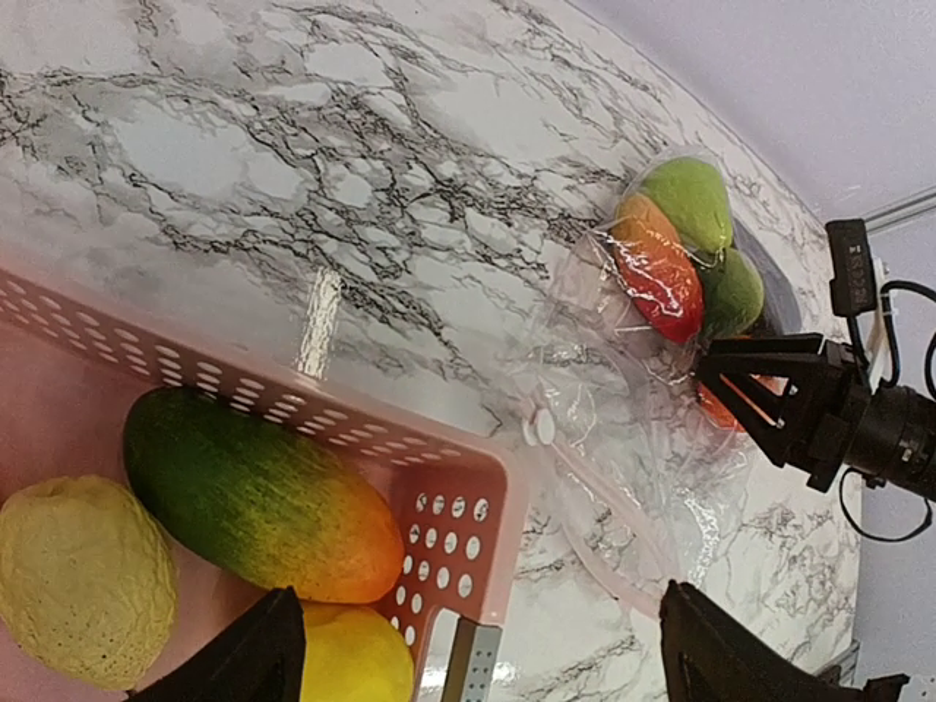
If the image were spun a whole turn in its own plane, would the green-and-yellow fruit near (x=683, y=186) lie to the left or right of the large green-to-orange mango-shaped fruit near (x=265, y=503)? Right.
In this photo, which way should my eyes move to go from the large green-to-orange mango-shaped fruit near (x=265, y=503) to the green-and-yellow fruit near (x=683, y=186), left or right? Right.
